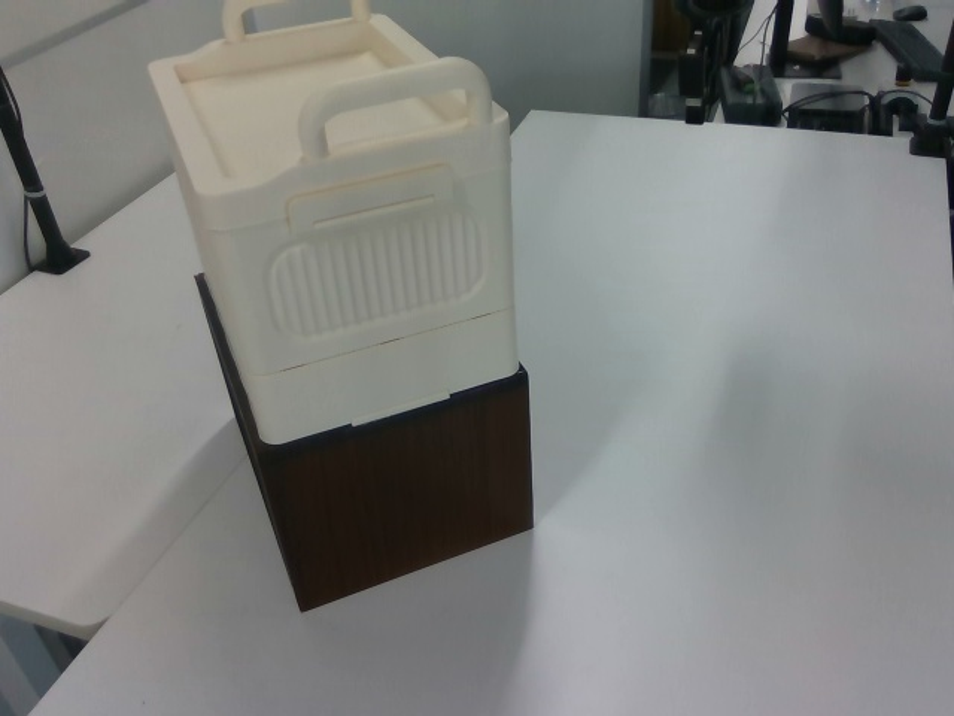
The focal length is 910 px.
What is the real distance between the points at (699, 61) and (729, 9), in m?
0.061
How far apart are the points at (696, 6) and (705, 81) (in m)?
0.084
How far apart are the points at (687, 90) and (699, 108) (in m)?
0.035
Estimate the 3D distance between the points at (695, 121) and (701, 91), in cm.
5.3
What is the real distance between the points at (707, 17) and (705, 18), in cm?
0.2
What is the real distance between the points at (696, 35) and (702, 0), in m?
0.037
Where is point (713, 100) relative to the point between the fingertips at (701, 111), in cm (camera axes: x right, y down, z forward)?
1.7, -1.6, 1.1
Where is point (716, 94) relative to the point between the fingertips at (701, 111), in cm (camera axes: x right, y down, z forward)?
1.9, -2.1, 0.5
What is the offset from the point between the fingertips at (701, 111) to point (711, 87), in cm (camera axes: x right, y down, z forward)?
1.3, -2.9, 0.1
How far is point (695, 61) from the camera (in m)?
0.975
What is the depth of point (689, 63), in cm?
97.8
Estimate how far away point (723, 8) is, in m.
0.961
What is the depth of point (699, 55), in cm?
96.8
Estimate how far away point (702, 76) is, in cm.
98.8
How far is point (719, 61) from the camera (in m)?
1.053
